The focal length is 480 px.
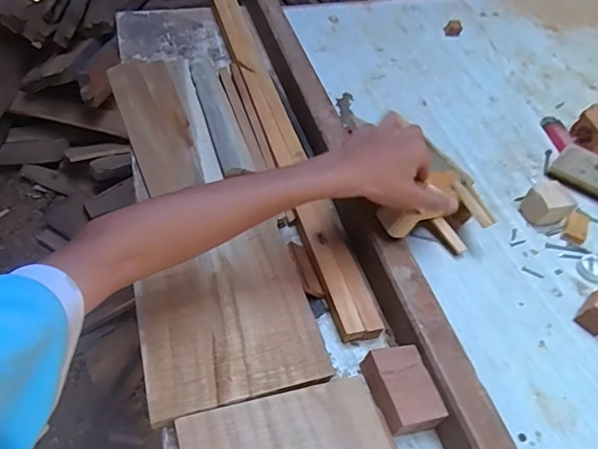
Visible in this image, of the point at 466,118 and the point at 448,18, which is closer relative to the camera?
the point at 466,118

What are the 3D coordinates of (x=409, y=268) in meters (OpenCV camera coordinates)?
(0.102, 0.043, 0.477)

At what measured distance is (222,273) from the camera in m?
0.476

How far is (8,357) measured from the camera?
226mm

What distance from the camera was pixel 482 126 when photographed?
28.27 inches

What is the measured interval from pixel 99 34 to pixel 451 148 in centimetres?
114.3

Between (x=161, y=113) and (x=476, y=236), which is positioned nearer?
(x=476, y=236)

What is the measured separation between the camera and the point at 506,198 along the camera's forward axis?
2.072 ft

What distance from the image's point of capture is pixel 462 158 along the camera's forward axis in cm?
65.5

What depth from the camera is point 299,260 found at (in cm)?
50.1

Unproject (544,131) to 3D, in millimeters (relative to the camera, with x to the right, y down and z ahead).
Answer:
(333, -127, 724)

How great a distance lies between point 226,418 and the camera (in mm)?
386

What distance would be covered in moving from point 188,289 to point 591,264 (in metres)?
0.442

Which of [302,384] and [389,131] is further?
[389,131]

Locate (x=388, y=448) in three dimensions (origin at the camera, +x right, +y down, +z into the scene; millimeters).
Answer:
(71, 183, 398)

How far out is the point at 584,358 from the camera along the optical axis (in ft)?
1.643

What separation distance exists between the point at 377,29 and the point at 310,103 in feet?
1.052

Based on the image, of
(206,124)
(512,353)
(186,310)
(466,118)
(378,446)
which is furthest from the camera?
(466,118)

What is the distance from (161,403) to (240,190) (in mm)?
187

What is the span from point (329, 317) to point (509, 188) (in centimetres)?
31.4

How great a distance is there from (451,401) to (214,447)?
0.194m

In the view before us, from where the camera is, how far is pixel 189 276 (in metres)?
0.461

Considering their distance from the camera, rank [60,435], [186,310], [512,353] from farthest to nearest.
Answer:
[60,435], [512,353], [186,310]
